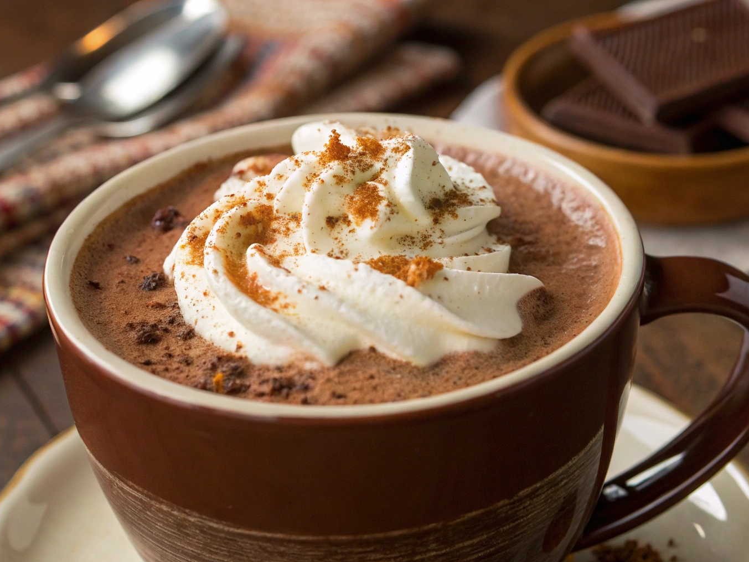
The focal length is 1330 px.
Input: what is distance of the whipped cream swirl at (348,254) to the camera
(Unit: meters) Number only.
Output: 0.213
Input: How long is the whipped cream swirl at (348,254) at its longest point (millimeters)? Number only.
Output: 58
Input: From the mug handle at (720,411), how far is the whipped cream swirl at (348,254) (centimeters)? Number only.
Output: 7.2
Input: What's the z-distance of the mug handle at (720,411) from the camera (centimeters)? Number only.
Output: 23.1
